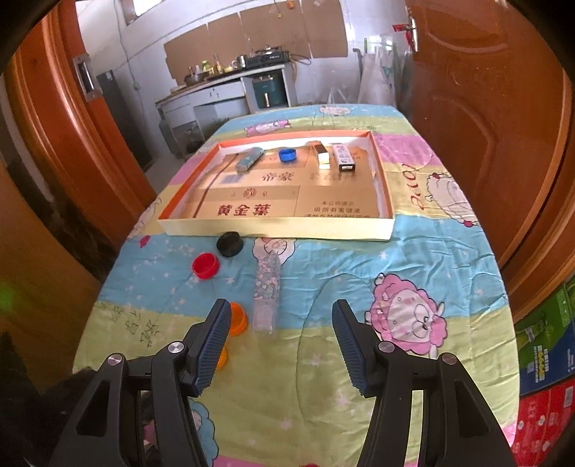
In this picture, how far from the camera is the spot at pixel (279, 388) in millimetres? 151
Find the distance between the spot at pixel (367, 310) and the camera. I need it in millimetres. 178
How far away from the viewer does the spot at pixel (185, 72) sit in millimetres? 1610
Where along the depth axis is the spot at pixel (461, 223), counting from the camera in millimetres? 213
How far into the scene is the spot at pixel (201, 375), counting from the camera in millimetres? 68
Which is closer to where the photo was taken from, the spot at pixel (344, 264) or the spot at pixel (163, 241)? spot at pixel (344, 264)
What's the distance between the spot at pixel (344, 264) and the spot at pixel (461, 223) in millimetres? 172
